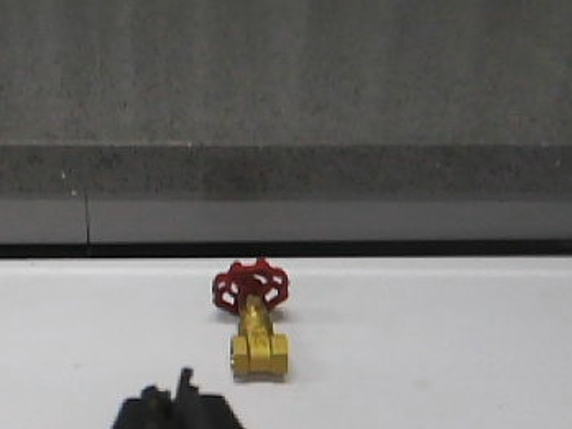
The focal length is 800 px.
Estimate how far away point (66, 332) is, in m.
0.537
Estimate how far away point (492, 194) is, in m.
0.567
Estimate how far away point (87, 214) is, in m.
0.588
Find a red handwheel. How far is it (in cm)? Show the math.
Location: (260, 280)
Endpoints: (213, 289), (288, 281)
Size in the image = √((288 − 213)² + (289 − 281)²) = 75 px
Actual size ≈ 5.0 cm
Distance = focal length × actual size ÷ size in the image = 800 × 5.0 ÷ 75 = 53.3 cm
